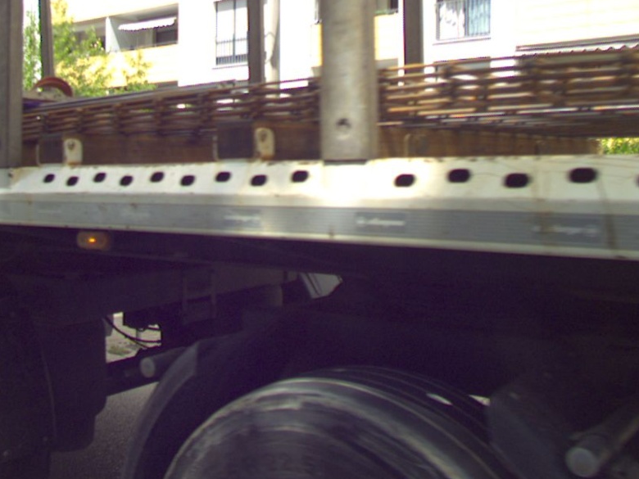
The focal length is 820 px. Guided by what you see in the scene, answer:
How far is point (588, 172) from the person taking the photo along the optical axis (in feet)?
4.00

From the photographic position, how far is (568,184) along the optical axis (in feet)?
4.39

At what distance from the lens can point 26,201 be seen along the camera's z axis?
228 centimetres

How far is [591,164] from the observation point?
4.09 ft

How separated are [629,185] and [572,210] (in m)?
0.09

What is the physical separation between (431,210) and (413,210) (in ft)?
0.11

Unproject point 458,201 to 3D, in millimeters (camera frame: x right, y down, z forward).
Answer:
(252, -71, 1562)

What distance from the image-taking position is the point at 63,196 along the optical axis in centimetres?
225

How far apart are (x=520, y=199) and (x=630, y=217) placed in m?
0.16

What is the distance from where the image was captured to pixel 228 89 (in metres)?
1.66

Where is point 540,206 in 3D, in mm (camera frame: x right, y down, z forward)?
(325, -50, 1283)

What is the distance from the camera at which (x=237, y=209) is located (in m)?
2.13

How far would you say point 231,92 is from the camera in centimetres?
176

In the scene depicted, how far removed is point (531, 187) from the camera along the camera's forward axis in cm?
136

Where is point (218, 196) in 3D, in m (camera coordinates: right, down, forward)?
(-0.23, -0.09, 1.83)

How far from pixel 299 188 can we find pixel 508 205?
1.65 ft
